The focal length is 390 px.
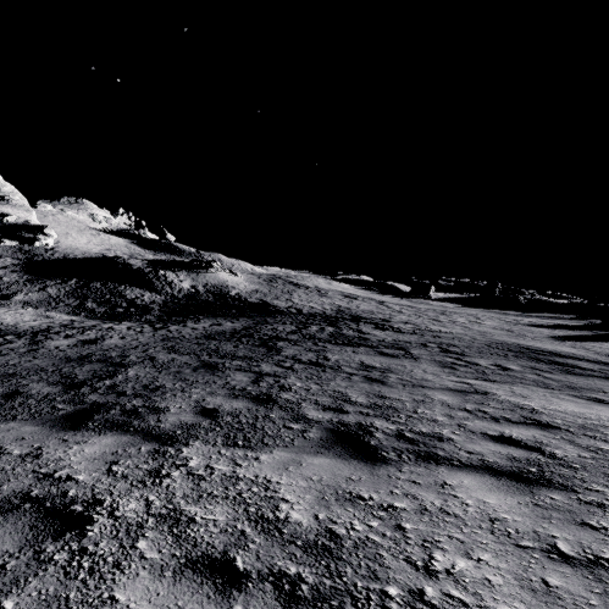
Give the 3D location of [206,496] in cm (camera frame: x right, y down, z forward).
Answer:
(-83, 161, 337)

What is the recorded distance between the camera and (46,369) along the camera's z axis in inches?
374

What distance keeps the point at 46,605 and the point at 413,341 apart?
51.1 feet

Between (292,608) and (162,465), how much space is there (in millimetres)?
2472

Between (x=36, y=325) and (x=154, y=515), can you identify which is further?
(x=36, y=325)

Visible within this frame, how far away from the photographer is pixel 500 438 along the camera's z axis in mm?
5226

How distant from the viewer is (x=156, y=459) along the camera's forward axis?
4274 mm

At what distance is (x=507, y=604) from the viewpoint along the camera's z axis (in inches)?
85.0

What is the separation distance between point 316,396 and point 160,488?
4.03m

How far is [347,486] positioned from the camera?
12.1 ft

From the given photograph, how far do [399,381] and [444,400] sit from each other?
1.81m

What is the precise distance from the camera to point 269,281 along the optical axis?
49.4 meters

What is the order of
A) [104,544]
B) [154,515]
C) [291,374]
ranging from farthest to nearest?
[291,374], [154,515], [104,544]

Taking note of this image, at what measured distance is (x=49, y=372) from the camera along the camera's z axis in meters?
9.12

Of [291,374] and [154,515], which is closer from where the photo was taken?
[154,515]

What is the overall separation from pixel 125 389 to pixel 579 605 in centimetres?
742

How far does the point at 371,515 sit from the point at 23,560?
2321 mm

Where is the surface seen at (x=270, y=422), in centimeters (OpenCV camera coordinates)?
(-50, 168, 569)

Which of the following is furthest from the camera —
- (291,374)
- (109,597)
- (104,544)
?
(291,374)

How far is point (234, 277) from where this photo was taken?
46.4 m

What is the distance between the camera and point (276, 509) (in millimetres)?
3163

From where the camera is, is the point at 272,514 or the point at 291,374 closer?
the point at 272,514

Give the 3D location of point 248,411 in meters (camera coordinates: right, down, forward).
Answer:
(-0.90, 1.67, 6.20)
